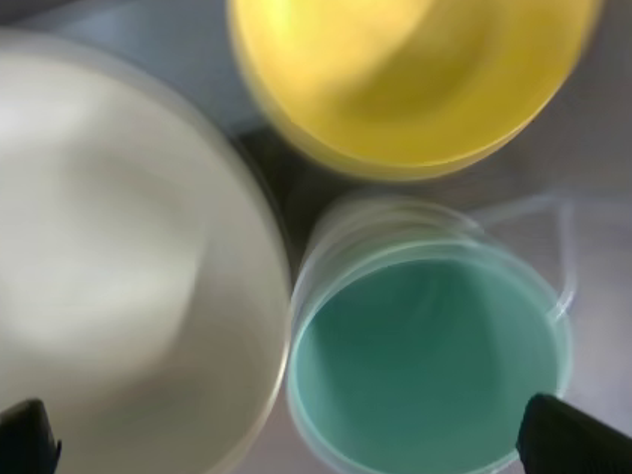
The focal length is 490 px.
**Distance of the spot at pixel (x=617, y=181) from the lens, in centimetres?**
approximately 25.6 centimetres

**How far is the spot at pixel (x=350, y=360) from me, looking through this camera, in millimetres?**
approximately 217 millimetres

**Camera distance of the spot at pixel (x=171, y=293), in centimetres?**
approximately 23.5 centimetres

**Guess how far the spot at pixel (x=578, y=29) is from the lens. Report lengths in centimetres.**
approximately 16.8 centimetres

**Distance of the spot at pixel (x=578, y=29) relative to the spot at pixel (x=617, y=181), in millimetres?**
approximately 118 millimetres

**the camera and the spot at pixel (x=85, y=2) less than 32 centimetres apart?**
yes

